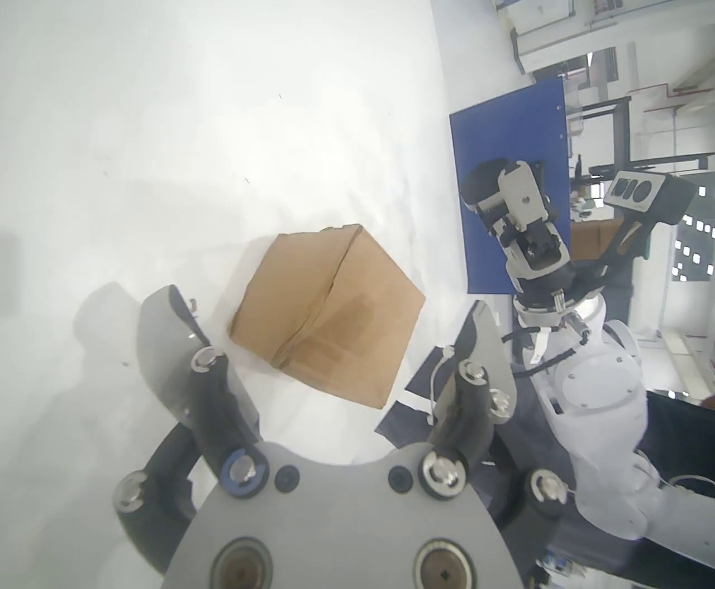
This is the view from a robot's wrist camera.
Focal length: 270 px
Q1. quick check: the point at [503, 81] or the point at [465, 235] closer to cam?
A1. The point at [465, 235]

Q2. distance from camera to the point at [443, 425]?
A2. 8 centimetres

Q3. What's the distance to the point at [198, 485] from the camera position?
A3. 16 centimetres

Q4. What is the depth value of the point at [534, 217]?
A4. 20 centimetres

